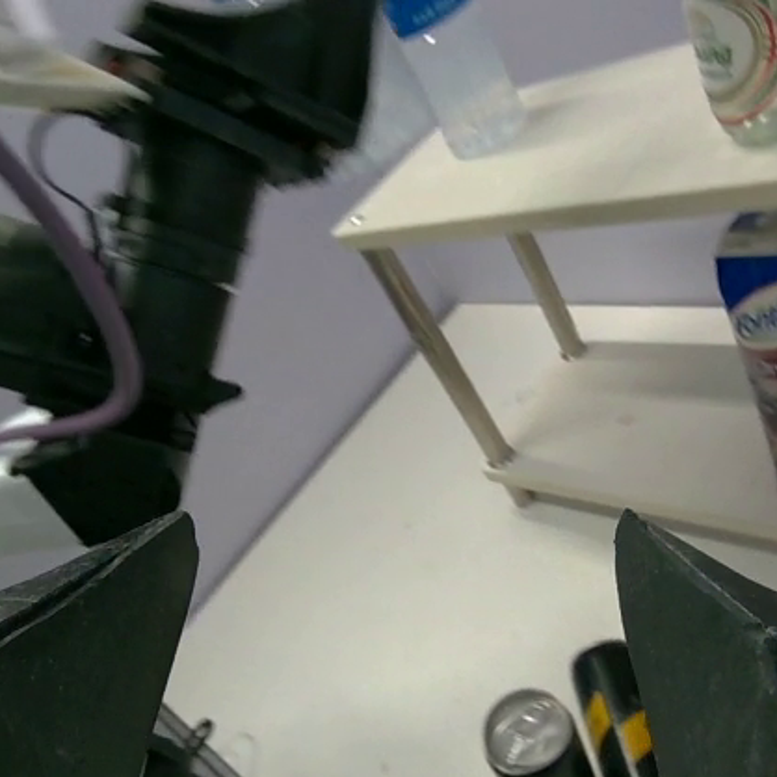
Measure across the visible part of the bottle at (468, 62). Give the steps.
Actual size ≈ 5.6 cm
Edges: (423, 84), (495, 49)
Size in the image = √((495 - 423)² + (84 - 49)²) = 80 px
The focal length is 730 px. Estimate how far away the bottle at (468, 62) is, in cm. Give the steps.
Depth = focal length × actual size / size in the image = 730 × 5.6 / 80 = 51.1 cm
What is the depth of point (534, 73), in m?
0.760
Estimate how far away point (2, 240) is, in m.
0.294
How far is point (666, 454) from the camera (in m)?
0.637
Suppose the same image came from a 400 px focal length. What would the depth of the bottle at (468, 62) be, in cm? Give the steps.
Depth = focal length × actual size / size in the image = 400 × 5.6 / 80 = 28.0 cm
